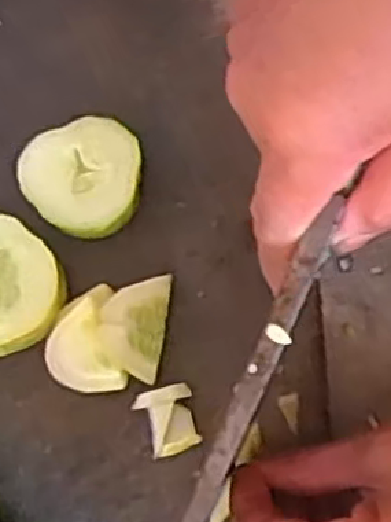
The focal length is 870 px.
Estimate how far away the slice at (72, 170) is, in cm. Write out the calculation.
Edge pixels: (16, 175), (141, 175)
Actual size ~ 5.3 cm
Size in pixels = 141 - 16 = 125 px
Distance = focal length * actual size / size in pixels = 870 * 5.3 / 125 = 36.9 cm
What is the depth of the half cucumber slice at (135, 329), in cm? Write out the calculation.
Edge pixels: (164, 274), (148, 385)
Actual size ~ 4.5 cm
Size in pixels = sqrt((164 - 148)**2 + (385 - 274)**2) = 112 px
Distance = focal length * actual size / size in pixels = 870 * 4.5 / 112 = 35.0 cm
